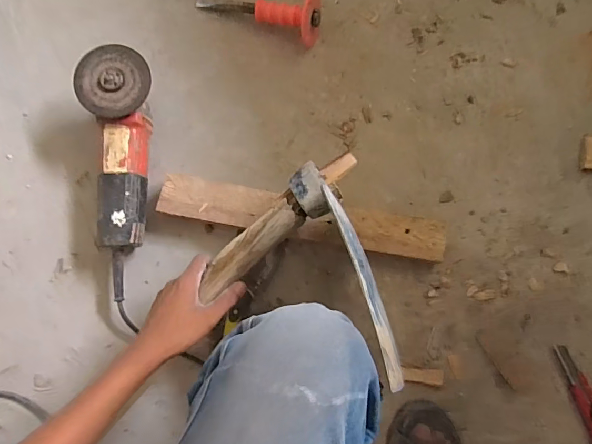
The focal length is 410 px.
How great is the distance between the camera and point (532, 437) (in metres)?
0.568

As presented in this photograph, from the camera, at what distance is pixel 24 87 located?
2.157 feet

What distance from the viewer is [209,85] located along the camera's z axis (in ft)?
2.175

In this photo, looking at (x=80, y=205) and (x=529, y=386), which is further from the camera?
(x=80, y=205)

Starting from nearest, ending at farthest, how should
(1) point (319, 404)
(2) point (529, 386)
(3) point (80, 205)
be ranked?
1. (1) point (319, 404)
2. (2) point (529, 386)
3. (3) point (80, 205)

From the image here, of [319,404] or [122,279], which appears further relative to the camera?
[122,279]

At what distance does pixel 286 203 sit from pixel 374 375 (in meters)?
0.240

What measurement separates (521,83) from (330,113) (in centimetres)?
31.4

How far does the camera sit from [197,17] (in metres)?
0.677

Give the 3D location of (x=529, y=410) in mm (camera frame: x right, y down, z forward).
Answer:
(333, 268, 572)

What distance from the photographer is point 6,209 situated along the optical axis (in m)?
0.639

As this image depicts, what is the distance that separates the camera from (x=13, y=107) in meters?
0.654

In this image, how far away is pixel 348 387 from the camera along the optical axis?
304mm

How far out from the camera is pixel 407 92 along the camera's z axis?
650mm

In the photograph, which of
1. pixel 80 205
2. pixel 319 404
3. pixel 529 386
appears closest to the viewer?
pixel 319 404

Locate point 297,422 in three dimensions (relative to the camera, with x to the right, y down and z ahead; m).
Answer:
(0.001, 0.140, 0.290)

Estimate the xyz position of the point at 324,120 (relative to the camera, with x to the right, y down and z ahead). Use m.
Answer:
(0.046, -0.158, 0.644)

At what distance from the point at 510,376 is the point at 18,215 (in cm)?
75.8

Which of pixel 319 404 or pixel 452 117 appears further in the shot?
pixel 452 117

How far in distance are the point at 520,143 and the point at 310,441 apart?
0.563 m

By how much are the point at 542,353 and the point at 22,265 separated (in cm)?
77.4

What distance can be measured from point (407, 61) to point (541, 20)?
234mm

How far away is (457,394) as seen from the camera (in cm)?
59.7
